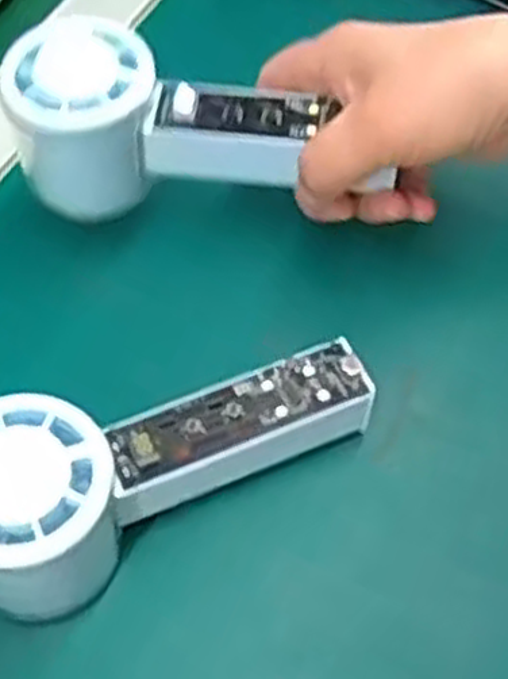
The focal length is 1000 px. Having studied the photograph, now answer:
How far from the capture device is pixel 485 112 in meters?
0.343

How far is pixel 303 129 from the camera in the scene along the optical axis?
37.1 cm

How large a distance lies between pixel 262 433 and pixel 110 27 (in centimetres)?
16.4

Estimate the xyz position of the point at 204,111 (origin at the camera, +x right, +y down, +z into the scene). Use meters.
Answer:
(-0.019, -0.088, 0.381)

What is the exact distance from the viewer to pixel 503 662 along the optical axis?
346mm

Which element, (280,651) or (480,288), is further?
(480,288)

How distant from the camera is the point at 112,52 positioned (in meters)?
0.369

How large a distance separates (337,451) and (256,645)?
75 mm

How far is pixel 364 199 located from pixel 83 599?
0.586 feet

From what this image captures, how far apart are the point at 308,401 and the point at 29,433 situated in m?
0.096

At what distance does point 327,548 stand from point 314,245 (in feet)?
0.403

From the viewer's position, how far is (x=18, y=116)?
1.171 feet

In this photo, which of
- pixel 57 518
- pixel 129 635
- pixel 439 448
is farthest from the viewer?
pixel 439 448

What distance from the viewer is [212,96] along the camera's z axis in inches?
15.02

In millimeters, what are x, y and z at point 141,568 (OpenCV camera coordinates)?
(-39, 78, 351)

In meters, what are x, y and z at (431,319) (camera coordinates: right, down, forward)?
(0.071, -0.008, 0.405)

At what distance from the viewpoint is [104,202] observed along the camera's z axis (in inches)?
15.64

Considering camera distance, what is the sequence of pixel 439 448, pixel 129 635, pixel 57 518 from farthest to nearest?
1. pixel 439 448
2. pixel 129 635
3. pixel 57 518

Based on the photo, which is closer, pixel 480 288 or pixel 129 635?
pixel 129 635

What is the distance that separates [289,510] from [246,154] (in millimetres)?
132

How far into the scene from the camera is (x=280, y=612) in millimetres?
345

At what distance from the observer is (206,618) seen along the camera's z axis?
13.59 inches
